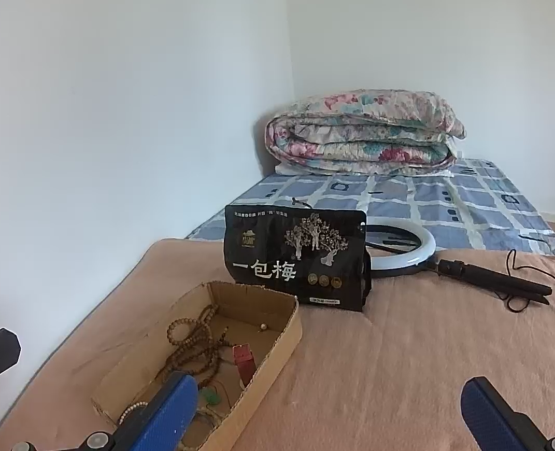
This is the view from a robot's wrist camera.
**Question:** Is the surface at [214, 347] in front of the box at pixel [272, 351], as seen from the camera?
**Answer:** No.

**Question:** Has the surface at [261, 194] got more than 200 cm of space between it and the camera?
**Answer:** No.

